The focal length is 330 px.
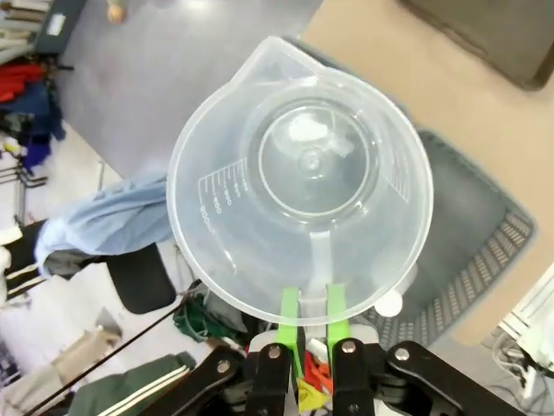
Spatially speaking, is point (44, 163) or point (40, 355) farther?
point (40, 355)

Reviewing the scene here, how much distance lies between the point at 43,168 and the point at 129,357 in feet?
5.956

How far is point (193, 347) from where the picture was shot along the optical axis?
2059 mm

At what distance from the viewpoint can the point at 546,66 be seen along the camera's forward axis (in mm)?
366

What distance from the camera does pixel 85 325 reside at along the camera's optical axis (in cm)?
263.7

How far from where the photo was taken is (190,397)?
0.086 meters

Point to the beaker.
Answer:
(303, 177)

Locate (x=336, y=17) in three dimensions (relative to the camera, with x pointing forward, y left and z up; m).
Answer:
(0.501, -0.099, 0.327)

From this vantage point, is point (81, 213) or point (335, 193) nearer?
point (335, 193)

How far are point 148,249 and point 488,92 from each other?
143.9 centimetres

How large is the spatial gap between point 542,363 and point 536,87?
0.636 m

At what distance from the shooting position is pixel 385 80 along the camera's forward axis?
1.637ft

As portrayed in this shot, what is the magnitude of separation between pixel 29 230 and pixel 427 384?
6.404 feet

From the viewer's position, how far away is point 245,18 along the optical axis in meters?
1.495

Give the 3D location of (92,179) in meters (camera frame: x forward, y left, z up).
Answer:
(2.188, 1.350, 0.213)

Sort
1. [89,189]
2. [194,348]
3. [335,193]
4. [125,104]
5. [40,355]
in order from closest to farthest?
[335,193], [125,104], [194,348], [89,189], [40,355]

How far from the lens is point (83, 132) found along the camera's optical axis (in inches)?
84.16

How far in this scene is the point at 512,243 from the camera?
391mm
